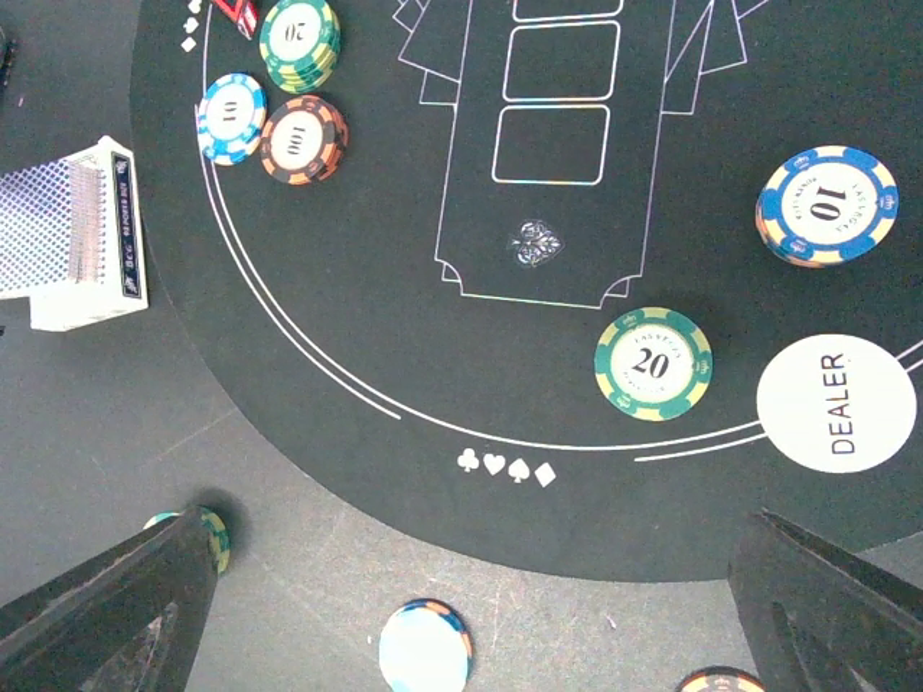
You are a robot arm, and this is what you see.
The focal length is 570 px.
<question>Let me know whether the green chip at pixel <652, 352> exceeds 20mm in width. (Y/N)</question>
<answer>Y</answer>
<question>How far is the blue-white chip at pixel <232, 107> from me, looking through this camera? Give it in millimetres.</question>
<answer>~280mm</answer>
